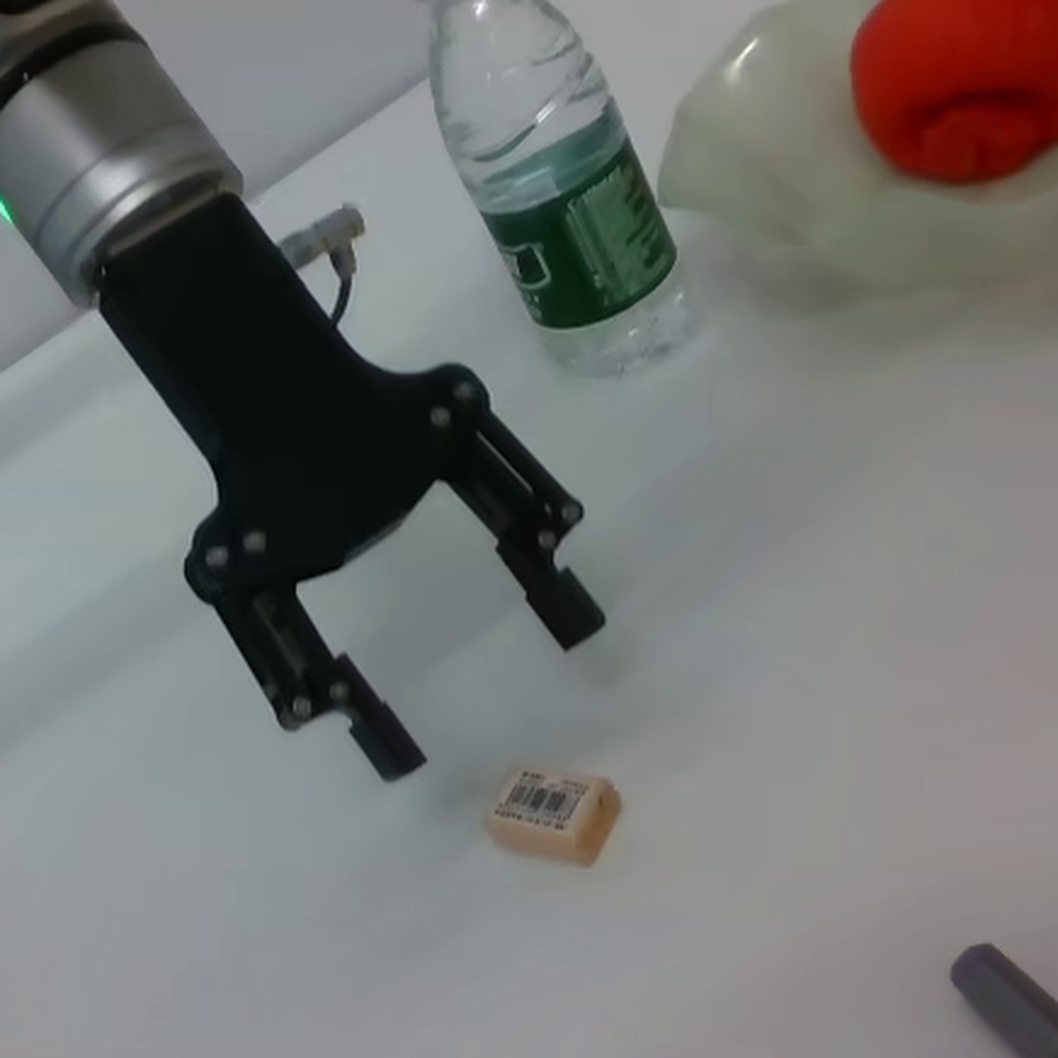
Give me the width of the eraser at pixel (556, 811), please. In mm, please.
Answer:
23 millimetres.
What's the range from the camera to the eraser at pixel (556, 811) in mm?
Answer:
400 millimetres.
Work out how long the eraser at pixel (556, 811) is. In mm, please.
Answer:
33 millimetres.
